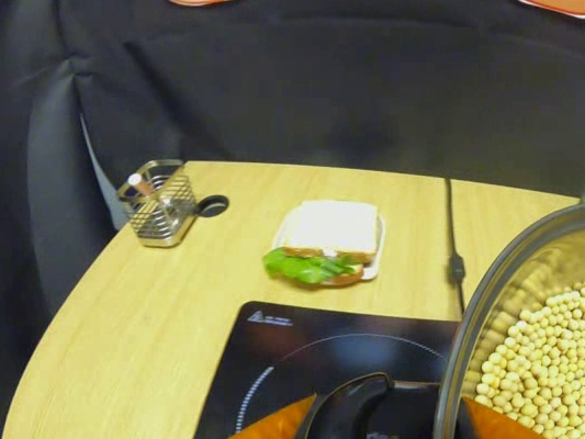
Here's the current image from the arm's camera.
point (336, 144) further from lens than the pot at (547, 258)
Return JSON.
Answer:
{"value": true}
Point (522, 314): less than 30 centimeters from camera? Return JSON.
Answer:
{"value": true}
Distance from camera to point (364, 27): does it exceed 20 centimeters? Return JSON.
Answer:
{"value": true}
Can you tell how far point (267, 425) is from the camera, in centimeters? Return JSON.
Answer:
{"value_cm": 10.9}
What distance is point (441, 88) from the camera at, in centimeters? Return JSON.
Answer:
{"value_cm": 48.8}
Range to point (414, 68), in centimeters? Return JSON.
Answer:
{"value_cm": 48.7}
